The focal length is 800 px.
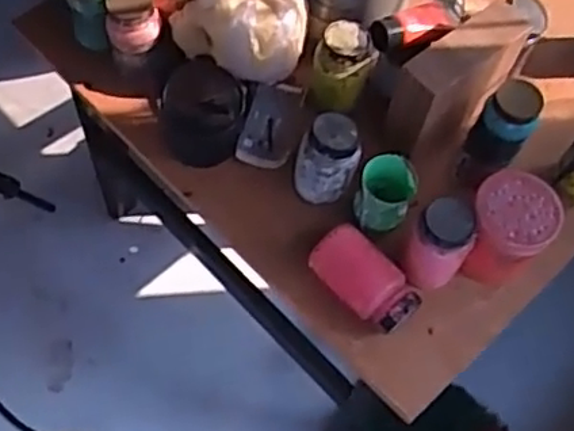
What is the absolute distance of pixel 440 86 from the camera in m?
0.826

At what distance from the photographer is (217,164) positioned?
0.930 m

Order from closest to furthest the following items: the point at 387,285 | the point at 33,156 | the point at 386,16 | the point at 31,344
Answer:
the point at 387,285
the point at 386,16
the point at 31,344
the point at 33,156

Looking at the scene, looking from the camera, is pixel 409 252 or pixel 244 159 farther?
pixel 244 159

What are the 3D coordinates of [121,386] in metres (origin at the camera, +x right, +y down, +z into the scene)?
(-0.288, 0.297, 1.376)

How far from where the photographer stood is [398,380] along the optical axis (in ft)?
2.754

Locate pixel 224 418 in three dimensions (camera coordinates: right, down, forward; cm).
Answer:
(-10.8, 34.9, 137.0)

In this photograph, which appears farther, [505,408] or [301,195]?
[505,408]

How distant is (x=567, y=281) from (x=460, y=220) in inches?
31.71

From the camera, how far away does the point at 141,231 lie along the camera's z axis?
1493 mm

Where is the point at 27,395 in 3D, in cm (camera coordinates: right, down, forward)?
(-43.8, 30.3, 133.8)

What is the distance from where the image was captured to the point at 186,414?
4.505ft

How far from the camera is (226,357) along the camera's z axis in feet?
4.590

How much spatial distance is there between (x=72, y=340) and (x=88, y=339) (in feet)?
0.091

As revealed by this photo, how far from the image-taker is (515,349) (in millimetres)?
1458

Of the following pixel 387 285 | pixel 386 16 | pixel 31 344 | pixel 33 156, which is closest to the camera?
pixel 387 285

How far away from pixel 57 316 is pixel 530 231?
88.1cm

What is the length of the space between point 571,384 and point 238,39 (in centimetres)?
90.6

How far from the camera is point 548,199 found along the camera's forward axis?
823 mm

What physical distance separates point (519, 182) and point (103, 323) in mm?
835

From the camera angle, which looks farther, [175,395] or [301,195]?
[175,395]

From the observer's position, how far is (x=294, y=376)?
4.554 ft

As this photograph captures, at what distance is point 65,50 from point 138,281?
561 millimetres
